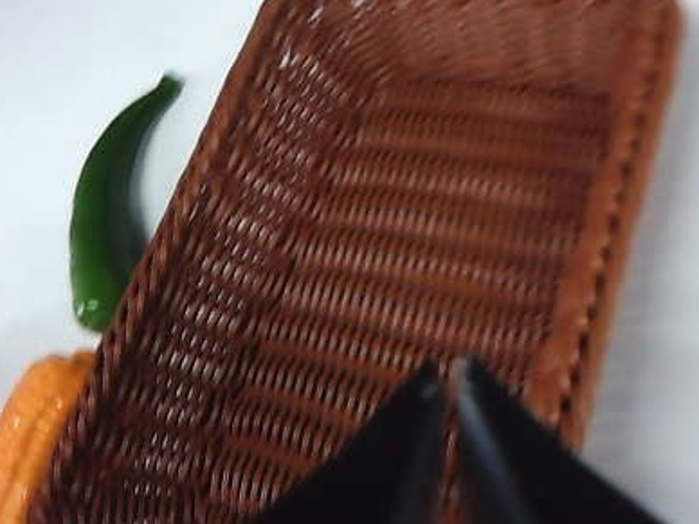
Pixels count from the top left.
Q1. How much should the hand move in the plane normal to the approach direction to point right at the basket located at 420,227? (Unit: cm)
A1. 1.4 cm left, 6.0 cm down

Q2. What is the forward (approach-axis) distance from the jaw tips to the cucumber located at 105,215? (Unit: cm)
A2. 28.4 cm

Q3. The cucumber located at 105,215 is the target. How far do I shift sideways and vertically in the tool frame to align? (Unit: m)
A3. 0.177 m left, 0.074 m down

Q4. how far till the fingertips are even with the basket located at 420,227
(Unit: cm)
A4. 23.0 cm

